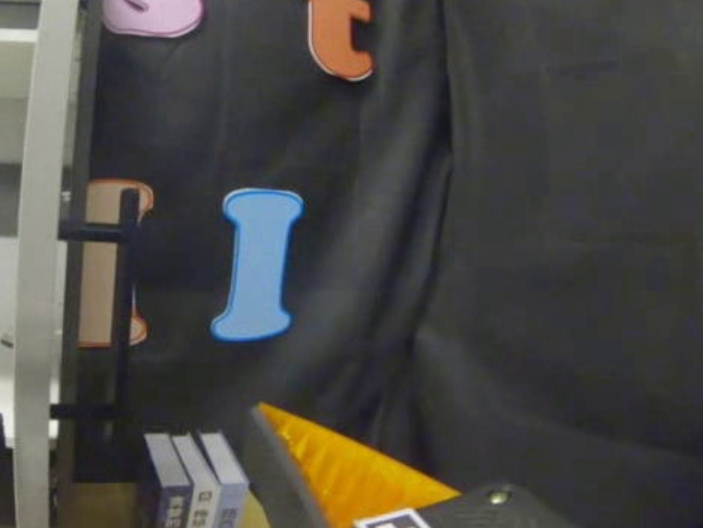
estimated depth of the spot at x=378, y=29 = 96.1 centimeters
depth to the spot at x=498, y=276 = 93.8 centimeters
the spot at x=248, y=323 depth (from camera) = 86.8 centimeters
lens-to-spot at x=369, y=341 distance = 100.5 centimeters
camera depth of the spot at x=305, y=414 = 95.9 centimeters
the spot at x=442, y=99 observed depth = 102.8 centimeters
